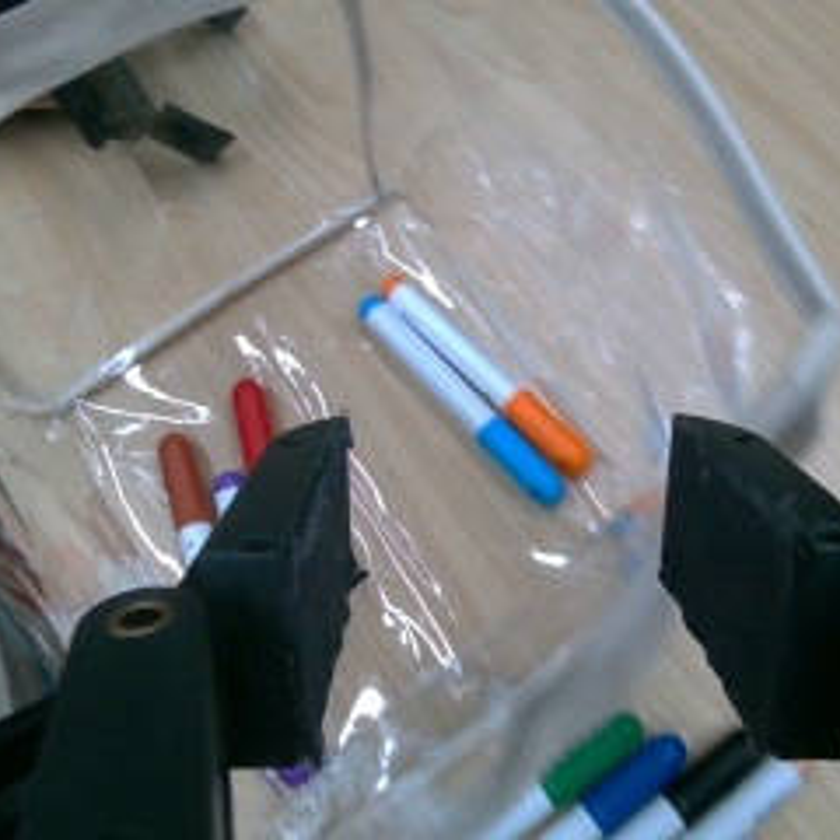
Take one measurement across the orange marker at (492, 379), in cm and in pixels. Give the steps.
Physical span ~ 13.4 cm
Endpoints: (385, 279), (587, 468)
Span in pixels = sqrt((587 - 385)**2 + (468 - 279)**2) = 277 px
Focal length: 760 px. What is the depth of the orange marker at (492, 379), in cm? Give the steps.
Distance from the camera = focal length * physical span / span in pixels = 760 * 13.4 / 277 = 36.8 cm
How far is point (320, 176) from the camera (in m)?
0.414
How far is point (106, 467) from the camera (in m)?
0.357
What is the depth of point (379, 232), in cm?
39.9
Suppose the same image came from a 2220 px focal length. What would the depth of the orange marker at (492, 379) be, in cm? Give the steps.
Distance from the camera = focal length * physical span / span in pixels = 2220 * 13.4 / 277 = 107.4 cm
